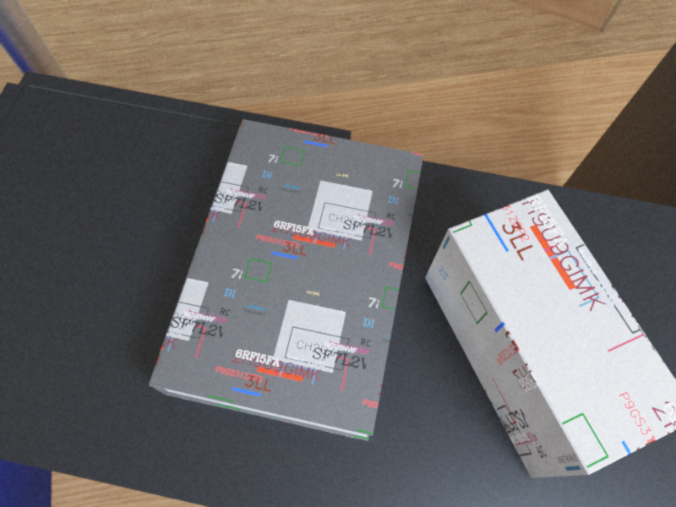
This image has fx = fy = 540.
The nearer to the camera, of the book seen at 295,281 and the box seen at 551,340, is the box.
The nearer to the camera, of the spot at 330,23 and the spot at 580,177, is the spot at 580,177.
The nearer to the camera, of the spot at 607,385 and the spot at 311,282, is the spot at 607,385.
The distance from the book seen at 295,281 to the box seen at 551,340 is 14.3 centimetres.
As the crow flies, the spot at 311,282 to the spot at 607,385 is 16.4 centimetres.
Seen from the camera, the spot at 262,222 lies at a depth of 33.6 centimetres.
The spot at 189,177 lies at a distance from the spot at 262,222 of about 8.3 centimetres.
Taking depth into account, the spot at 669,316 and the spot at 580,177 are 42.7 centimetres apart.
